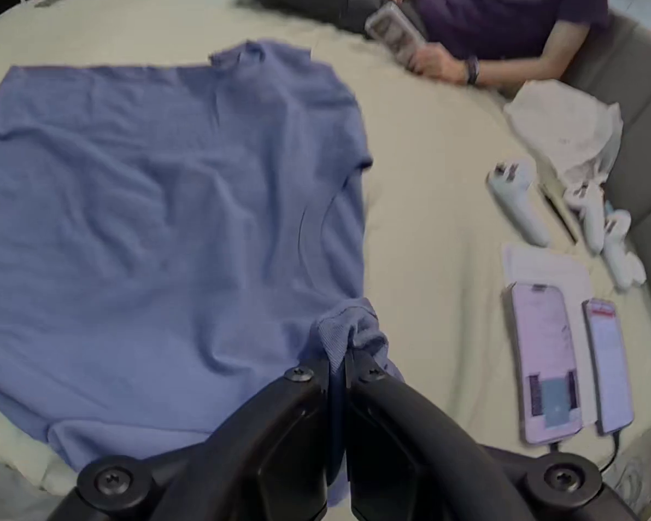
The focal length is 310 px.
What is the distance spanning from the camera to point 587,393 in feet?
0.75

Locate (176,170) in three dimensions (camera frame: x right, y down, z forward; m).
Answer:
(-0.143, -0.082, 0.267)

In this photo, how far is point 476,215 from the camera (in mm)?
331

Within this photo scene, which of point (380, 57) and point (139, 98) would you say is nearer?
point (139, 98)

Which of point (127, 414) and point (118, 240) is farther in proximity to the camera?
point (118, 240)

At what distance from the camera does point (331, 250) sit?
0.26m

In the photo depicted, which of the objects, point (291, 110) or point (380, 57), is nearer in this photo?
point (291, 110)

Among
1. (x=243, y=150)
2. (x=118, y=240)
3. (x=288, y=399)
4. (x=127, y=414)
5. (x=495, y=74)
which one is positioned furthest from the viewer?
(x=495, y=74)

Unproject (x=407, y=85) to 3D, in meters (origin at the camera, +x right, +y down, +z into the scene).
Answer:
(0.141, -0.302, 0.466)

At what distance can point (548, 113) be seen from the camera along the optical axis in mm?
429

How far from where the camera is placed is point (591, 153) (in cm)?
39.7

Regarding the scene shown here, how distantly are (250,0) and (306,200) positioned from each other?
0.71m

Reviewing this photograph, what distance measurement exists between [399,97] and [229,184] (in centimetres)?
32.4

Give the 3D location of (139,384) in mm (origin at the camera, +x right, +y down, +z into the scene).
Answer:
(-125, 87, 178)

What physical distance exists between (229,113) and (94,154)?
0.524ft

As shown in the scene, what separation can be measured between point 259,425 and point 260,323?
0.15 meters

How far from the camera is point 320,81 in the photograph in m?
0.36

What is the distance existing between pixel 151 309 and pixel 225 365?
0.231 ft

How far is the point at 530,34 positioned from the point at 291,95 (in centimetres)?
59.9

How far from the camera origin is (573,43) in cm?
40.4

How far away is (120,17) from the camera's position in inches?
17.65

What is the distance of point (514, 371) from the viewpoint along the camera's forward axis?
23.7 cm

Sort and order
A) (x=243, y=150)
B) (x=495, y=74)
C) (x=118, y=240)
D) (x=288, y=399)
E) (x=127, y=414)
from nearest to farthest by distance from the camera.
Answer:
(x=288, y=399), (x=127, y=414), (x=118, y=240), (x=243, y=150), (x=495, y=74)
